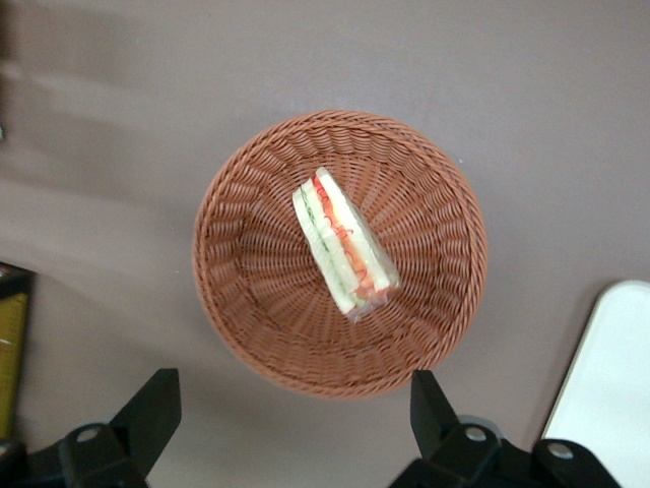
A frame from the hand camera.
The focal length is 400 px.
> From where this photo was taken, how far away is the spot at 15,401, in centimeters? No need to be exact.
approx. 51 cm
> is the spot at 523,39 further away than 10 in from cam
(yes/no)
yes
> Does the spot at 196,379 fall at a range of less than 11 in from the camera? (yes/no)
no
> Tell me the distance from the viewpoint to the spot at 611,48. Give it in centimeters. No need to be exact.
approx. 39 cm
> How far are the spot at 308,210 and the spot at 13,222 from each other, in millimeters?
approx. 366 mm
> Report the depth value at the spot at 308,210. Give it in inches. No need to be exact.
approx. 15 in
